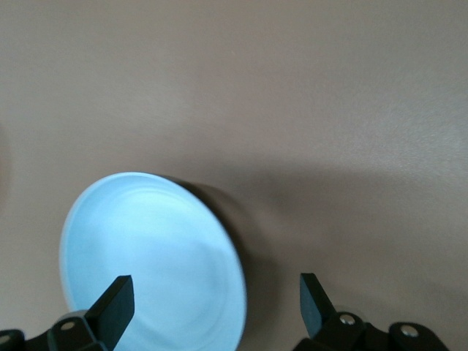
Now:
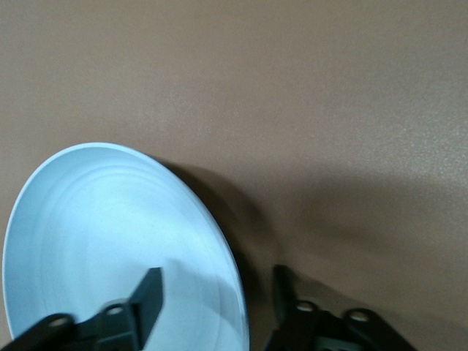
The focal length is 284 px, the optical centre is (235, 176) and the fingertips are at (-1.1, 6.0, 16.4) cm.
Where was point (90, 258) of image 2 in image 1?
[126, 252]
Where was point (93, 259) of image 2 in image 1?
[129, 253]
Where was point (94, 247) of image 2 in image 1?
[130, 244]
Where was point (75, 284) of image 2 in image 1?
[116, 270]
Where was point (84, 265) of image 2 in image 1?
[122, 257]
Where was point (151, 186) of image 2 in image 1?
[172, 200]
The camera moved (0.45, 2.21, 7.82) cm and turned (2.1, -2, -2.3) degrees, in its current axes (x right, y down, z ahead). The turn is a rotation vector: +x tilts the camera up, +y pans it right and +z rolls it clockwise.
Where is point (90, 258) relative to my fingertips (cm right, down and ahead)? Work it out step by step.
Same point in image 1: (126, 252)
Lens distortion: small
Corrected for the turn = (126, 252) rotated by (-2.1, 2, 2.3) degrees = (133, 258)
Shift in x = 133 − 90 = 43 px
Pixels from centre = 133 − 235 = -102 px
Depth = (focal length × move right − pixels from centre × move ahead) / shift = (284 × 0.45 − (-102) × 7.82) / 43 = (127.8 − (-797.64)) / 43 = 925.44 / 43 = 21.5 cm
Right of the camera ≈ -11.1 cm
Down from the camera ≈ 6.3 cm
From the fingertips = (right, down, depth) − fingertips = (-11.1, 6.3, 21.5) − (-1.1, 6.0, 16.4) = (-10.0, 0.3, 5.1) cm
Between the fingers? no
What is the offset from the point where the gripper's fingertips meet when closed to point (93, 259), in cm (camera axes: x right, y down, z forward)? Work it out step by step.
Same point in image 1: (129, 253)
Lens distortion: small
Corrected for the turn = (129, 253) rotated by (-2.1, 2, 2.3) degrees = (136, 259)
Shift in x = 136 − 93 = 43 px
Pixels from centre = 136 − 235 = -99 px
Depth = (focal length × move right − pixels from centre × move ahead) / shift = (284 × 0.45 − (-99) × 7.82) / 43 = (127.8 − (-774.18)) / 43 = 901.98 / 43 = 21.0 cm
Right of the camera = (x − centre x) × depth / focal length = (93 − 235) × 21.0 / 284 = -10.5 cm
Down from the camera = (y − centre y) × depth / focal length = (259 − 176) × 21.0 / 284 = 6.1 cm
From the fingertips = (right, down, depth) − fingertips = (-10.5, 6.1, 21.0) − (-1.1, 6.0, 16.4) = (-9.4, 0.1, 4.6) cm
Between the fingers? no
